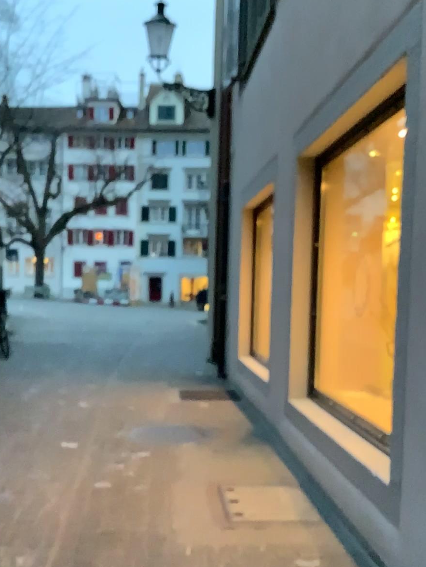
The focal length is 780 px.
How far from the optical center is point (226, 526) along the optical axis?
3633 millimetres

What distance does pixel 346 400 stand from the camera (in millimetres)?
4588

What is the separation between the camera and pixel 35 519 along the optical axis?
12.1 feet

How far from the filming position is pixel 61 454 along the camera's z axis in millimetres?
4822

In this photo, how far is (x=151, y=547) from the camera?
11.0 feet

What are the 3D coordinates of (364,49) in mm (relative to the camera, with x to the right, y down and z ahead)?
(691, -1064, 3651)

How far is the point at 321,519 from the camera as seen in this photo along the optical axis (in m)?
3.82

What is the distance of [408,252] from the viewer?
286 centimetres

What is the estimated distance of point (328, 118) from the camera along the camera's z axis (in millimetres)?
4345

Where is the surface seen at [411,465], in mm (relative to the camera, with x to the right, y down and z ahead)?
(718, 657, 2786)

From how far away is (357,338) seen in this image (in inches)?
177
